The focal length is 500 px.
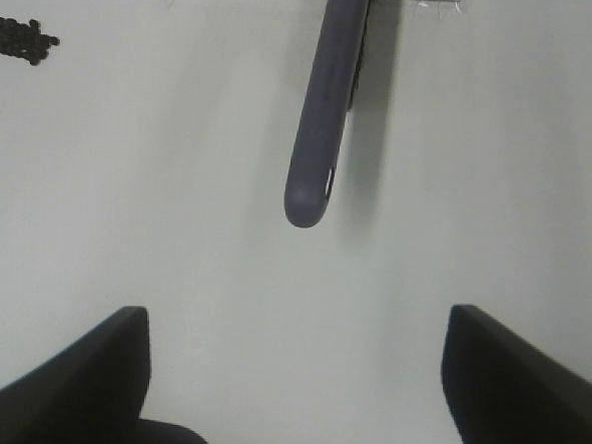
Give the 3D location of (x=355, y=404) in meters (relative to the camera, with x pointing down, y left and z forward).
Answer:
(0.139, -0.045, 0.389)

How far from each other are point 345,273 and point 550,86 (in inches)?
9.58

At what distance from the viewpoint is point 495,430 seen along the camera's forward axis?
0.317 ft

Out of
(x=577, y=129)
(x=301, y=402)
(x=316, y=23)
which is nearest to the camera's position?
(x=301, y=402)

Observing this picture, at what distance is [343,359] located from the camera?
0.396 meters

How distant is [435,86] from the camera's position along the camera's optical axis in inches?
17.51

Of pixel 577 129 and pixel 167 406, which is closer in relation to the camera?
pixel 167 406

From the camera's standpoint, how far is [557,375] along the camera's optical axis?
8.7 centimetres

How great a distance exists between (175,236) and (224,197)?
5.2cm

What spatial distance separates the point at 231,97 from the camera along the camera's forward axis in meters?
0.453

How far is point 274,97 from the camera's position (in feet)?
1.478

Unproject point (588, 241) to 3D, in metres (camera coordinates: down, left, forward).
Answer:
(0.015, -0.235, 0.406)

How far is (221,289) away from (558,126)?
0.316 metres

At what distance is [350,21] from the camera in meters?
0.335

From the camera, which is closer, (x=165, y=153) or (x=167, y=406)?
(x=167, y=406)

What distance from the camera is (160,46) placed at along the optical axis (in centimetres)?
46.8

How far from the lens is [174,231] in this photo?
16.78 inches

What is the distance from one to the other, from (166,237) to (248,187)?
3.18 inches

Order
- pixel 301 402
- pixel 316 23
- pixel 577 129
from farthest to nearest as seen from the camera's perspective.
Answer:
pixel 316 23, pixel 577 129, pixel 301 402

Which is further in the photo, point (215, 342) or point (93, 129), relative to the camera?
point (93, 129)

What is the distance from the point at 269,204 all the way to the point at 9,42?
0.972ft

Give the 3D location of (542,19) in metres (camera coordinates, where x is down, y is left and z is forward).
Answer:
(-0.183, -0.223, 0.454)

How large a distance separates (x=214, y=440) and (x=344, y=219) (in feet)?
0.654
